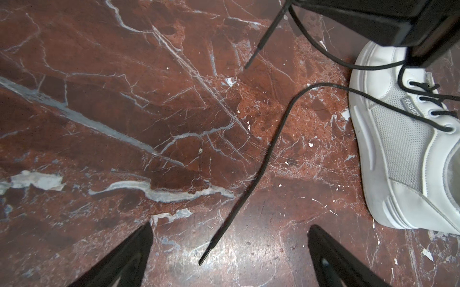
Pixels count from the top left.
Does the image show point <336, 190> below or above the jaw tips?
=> Point <336, 190> appears above the jaw tips in the image.
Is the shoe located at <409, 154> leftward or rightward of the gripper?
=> Hmm, right.
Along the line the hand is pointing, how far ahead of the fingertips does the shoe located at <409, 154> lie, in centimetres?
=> Roughly 9.1 centimetres.
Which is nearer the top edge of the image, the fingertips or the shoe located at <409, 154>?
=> The shoe located at <409, 154> is nearer the top of the image than the fingertips.
